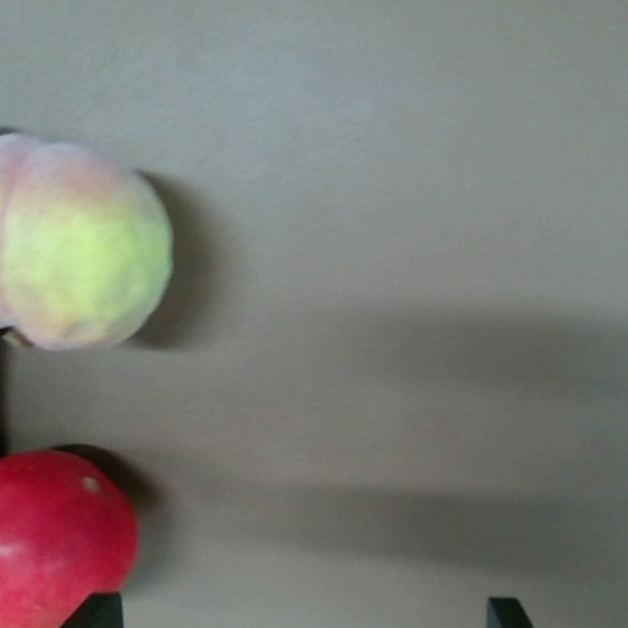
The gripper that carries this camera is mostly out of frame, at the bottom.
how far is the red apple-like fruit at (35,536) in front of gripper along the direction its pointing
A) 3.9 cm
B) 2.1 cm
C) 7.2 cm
C) 7.2 cm
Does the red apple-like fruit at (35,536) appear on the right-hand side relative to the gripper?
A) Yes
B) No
B) No
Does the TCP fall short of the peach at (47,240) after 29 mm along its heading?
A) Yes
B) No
A) Yes
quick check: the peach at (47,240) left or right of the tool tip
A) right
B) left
B) left
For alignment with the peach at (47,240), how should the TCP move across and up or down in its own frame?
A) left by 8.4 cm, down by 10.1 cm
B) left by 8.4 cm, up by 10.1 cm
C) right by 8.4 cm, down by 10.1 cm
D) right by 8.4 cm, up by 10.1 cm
B) left by 8.4 cm, up by 10.1 cm
